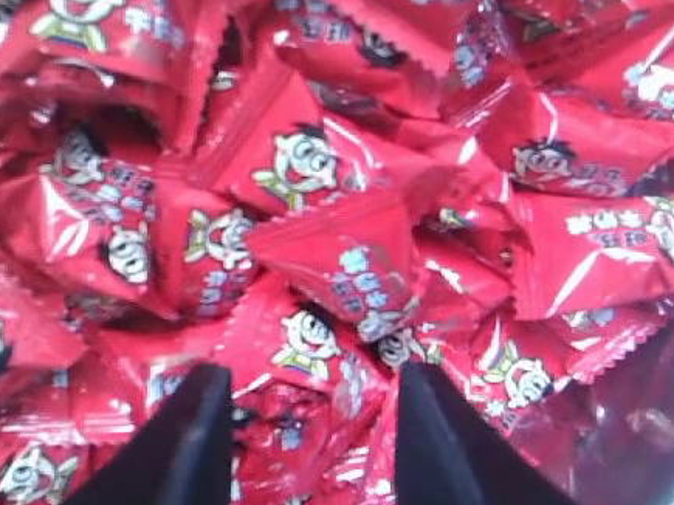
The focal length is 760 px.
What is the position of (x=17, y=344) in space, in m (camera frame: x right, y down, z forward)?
(-0.056, 0.016, 0.134)

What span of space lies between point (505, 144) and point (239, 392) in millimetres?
72

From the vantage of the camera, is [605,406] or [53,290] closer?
[53,290]

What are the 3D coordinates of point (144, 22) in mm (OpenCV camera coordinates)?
(-30, -36, 118)

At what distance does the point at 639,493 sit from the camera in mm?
164

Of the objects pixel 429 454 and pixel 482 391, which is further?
pixel 482 391

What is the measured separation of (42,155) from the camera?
143 mm

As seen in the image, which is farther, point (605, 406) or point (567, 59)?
point (605, 406)

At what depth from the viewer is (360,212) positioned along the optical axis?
0.432 ft

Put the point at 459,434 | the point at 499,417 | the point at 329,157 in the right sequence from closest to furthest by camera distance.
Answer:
the point at 459,434, the point at 329,157, the point at 499,417

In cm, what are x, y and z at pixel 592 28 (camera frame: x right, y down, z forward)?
(5.1, -4.5, 15.3)

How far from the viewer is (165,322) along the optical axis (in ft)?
0.49

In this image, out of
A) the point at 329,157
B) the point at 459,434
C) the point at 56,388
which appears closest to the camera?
the point at 459,434

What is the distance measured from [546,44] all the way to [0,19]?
0.345ft

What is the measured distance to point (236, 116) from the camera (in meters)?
0.13

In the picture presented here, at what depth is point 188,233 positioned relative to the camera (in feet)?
0.46

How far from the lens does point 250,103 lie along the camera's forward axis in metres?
0.13

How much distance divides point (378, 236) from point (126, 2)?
0.186ft

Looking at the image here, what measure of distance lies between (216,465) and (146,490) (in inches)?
0.78

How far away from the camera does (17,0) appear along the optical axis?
12.5 centimetres

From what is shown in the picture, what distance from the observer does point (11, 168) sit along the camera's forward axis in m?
0.14

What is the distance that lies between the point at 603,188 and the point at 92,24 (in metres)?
0.10

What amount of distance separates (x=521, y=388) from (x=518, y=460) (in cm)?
8.3
